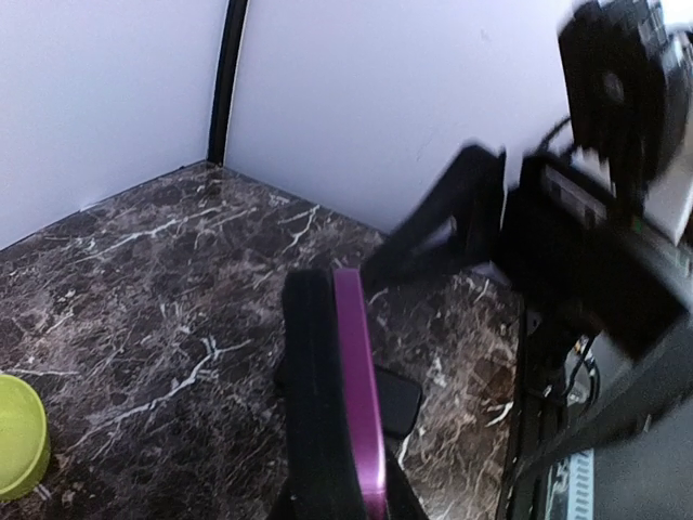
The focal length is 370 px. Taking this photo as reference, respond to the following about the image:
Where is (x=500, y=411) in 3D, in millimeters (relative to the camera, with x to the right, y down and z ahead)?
(193, 176, 386)

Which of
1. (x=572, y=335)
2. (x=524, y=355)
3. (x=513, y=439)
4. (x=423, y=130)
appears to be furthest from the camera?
(x=423, y=130)

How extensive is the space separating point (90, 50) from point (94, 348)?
0.453m

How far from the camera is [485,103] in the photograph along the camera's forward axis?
563mm

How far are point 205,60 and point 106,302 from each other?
0.552 meters

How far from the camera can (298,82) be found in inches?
27.24

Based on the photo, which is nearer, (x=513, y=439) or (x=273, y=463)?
(x=273, y=463)

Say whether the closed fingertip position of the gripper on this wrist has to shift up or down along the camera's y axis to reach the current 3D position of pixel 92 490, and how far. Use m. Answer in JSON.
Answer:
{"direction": "down", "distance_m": 0.132}

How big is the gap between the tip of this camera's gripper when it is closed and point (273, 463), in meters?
0.239

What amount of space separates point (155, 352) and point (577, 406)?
1.747ft

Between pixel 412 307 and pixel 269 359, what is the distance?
0.222 m

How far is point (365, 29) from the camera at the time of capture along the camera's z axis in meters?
0.590

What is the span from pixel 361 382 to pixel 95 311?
419 mm

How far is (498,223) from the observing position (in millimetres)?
170

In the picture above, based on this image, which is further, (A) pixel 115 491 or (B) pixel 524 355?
(B) pixel 524 355

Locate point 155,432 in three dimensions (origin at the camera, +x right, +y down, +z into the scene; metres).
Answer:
(-0.163, 0.152, 0.281)

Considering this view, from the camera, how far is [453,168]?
15.2 cm

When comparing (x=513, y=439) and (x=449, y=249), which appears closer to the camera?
(x=449, y=249)

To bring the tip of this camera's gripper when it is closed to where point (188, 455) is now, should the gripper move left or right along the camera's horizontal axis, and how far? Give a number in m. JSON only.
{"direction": "left", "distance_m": 0.130}

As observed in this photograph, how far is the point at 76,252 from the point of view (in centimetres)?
43.6

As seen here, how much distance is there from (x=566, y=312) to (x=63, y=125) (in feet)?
2.162

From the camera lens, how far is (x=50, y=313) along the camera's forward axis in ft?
1.127

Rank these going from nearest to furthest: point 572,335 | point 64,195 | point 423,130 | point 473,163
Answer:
point 473,163
point 572,335
point 64,195
point 423,130

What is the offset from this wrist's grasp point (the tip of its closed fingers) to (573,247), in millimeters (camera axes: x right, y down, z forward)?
(99, -60, 46)

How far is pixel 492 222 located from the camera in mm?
167

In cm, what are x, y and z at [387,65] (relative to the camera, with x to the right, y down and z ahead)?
(9.0, -35.4, 60.6)

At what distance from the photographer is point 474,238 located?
169 mm
